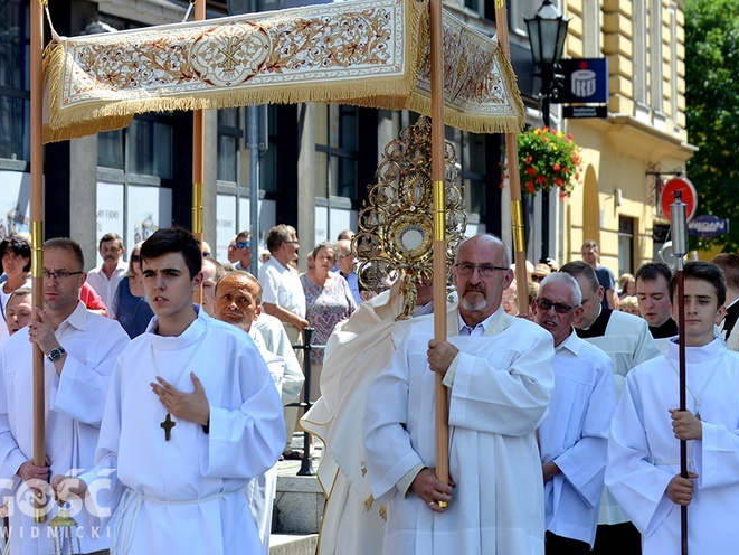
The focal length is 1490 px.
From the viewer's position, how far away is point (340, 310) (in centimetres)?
1316

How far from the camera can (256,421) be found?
576 centimetres

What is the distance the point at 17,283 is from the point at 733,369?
179 inches

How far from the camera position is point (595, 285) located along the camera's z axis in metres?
8.39

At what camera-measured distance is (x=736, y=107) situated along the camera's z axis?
140 ft

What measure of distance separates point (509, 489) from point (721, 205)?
1496 inches

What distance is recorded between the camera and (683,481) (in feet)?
21.1

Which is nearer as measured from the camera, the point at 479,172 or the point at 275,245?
the point at 275,245

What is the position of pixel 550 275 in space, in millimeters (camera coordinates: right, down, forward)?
(925, -9, 7619)

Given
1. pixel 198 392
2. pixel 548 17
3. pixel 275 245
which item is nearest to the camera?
pixel 198 392

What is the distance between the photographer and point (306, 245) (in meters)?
18.5

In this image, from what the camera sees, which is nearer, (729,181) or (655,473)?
(655,473)

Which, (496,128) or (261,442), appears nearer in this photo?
(261,442)

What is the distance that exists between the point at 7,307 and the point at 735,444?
13.0ft

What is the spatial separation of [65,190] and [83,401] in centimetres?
819

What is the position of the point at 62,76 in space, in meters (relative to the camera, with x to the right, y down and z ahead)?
(-1.44, -0.94, 7.01)

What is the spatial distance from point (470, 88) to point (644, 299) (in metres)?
2.51

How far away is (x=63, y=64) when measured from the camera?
23.0 ft

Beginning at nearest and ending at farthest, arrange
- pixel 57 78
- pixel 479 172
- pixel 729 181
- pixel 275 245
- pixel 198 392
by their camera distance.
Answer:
pixel 198 392 < pixel 57 78 < pixel 275 245 < pixel 479 172 < pixel 729 181

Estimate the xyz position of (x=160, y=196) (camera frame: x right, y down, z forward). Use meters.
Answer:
(-2.26, -0.88, 16.11)

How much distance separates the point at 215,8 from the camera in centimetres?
1665

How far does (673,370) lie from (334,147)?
13.6m

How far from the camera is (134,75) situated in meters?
6.88
